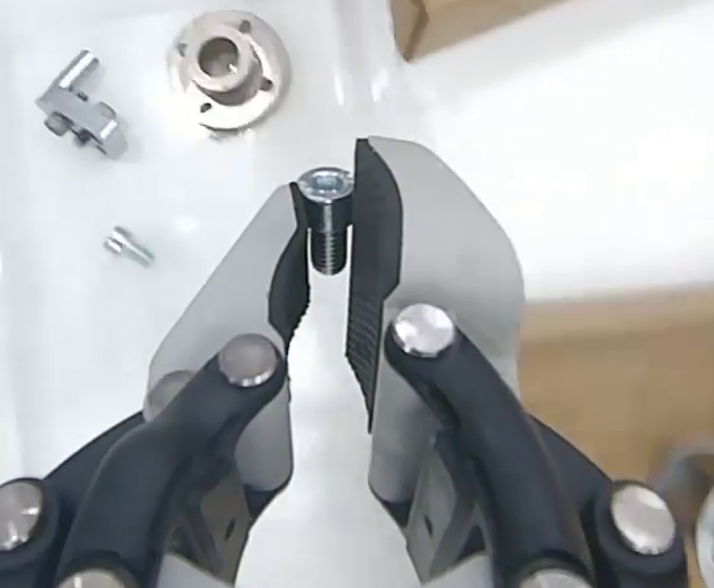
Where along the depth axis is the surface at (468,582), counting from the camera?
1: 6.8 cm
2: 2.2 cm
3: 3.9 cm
1
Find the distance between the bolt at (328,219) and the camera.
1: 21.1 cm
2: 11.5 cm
2
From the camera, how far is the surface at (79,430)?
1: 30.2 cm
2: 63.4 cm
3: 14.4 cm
1
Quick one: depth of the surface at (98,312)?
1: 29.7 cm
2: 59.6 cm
1
